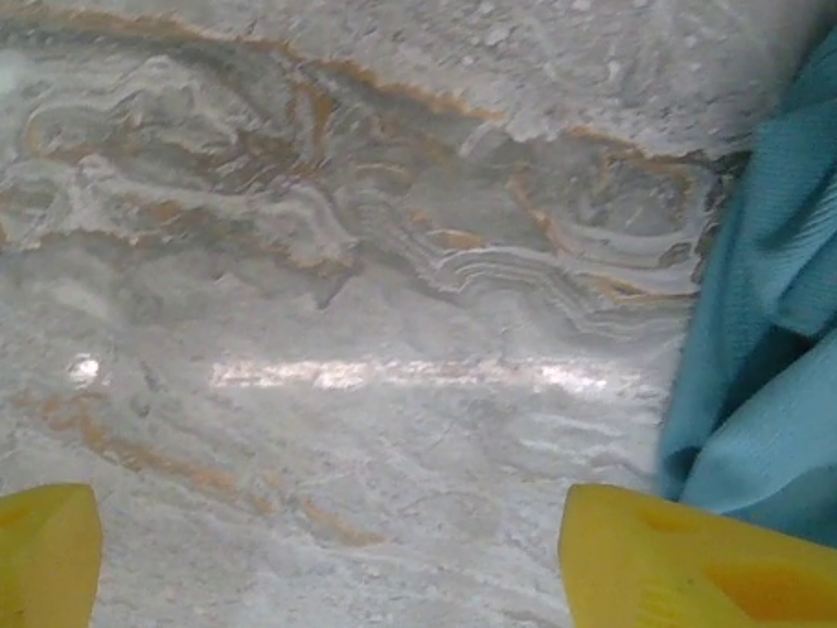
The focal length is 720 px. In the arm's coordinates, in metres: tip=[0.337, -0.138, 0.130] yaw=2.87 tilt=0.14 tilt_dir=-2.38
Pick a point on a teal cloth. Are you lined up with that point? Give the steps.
Teal cloth: pixel (782, 418)
Where the gripper would land: (300, 248)
Error right in the picture ~ 0.132 m
Error up in the picture ~ -0.044 m
Picture right, in the arm's axes = (cos(yaw), sin(yaw)) = (cos(2.87), sin(2.87)) = (-0.963, 0.268)
Picture up, in the arm's axes = (-sin(yaw), cos(yaw)) = (-0.268, -0.963)
Move = error right * picture right + error up * picture up = 0.132 * (-0.963, 0.268) + (-0.044) * (-0.268, -0.963) = (-0.115, 0.078) m
Goal = tip + move = (0.337, -0.138) + (-0.115, 0.078) = (0.222, -0.060) m
Distance to move = sqrt((-0.115)**2 + 0.078**2) = 0.139 m
Lined up (within 0.02 m)? 0.139 >= 0.02, so no
